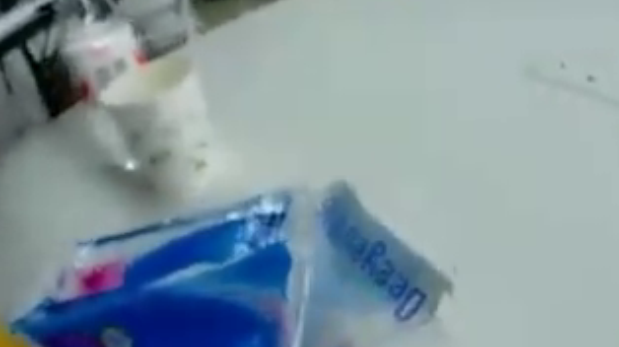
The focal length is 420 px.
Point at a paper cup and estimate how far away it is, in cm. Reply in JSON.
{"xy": [154, 103], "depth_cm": 23.2}
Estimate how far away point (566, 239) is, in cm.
17.9
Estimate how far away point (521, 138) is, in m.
0.247
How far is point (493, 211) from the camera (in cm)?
20.8
